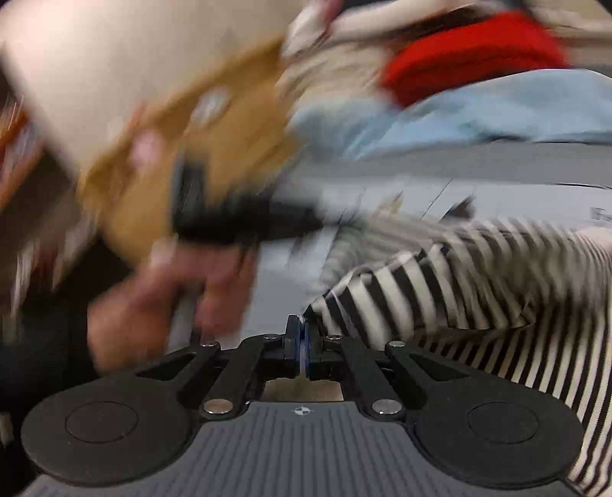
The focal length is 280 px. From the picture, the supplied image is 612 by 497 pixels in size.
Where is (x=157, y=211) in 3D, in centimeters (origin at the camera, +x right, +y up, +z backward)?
(-62.4, 19.6, -110.0)

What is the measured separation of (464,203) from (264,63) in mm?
1273

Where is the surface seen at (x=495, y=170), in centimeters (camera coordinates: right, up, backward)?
(36.2, 16.5, -43.7)

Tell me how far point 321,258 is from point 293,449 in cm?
53.0

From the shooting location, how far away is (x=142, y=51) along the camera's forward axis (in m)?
1.000

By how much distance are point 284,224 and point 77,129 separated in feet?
4.783

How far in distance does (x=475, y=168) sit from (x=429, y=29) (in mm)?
474

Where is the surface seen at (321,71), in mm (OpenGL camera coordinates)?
(65, 702, -920)

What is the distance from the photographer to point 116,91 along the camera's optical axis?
101.6cm

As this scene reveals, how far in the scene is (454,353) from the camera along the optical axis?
0.250 metres

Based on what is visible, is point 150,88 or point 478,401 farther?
point 150,88

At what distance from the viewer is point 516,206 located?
350mm

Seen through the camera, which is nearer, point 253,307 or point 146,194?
point 253,307

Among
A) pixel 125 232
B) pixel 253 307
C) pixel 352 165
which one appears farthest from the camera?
pixel 125 232

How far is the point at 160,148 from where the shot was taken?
1.076m

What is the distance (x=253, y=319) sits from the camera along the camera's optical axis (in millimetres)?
545

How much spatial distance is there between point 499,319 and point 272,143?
1.275 meters

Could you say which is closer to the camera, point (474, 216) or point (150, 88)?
point (474, 216)

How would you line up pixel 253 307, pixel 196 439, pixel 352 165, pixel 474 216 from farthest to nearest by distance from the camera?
pixel 352 165
pixel 253 307
pixel 474 216
pixel 196 439

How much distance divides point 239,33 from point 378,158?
1159 mm

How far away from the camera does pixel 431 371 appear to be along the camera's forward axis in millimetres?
74

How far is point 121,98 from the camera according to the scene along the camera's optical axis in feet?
3.406

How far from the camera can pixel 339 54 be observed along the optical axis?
0.822 meters
